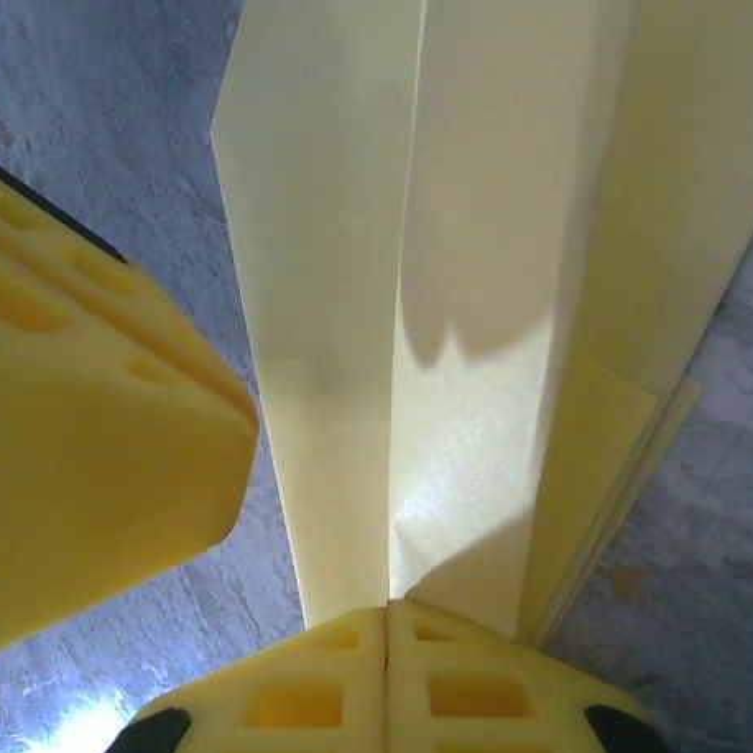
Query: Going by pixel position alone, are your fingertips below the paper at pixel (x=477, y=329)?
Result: Yes.
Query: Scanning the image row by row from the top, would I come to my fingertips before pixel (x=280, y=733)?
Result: Yes.
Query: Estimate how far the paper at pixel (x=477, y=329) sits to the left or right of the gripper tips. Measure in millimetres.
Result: Right by 12 mm.
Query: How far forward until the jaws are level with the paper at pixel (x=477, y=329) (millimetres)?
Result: 11 mm.
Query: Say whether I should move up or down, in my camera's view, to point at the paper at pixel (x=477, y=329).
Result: Up.
